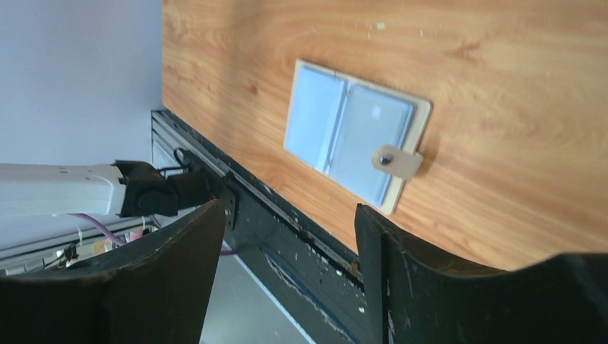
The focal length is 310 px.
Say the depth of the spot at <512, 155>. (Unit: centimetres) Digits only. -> 20.0
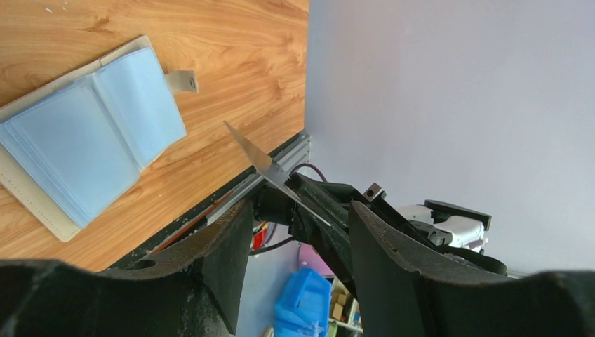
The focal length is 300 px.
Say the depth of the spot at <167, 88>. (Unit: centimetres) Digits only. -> 29.4
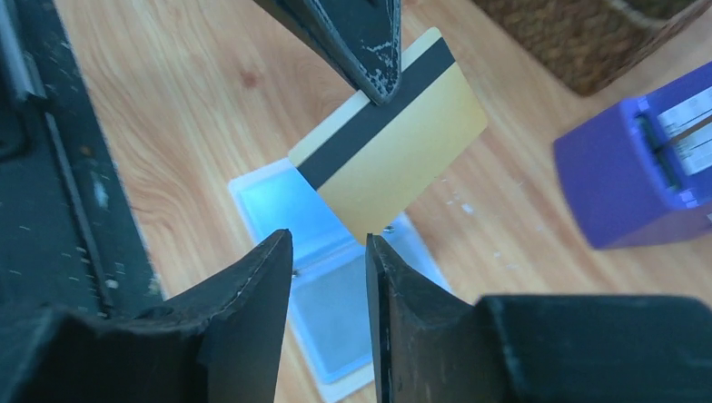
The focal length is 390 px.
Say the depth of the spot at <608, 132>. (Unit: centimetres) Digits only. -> 26.8
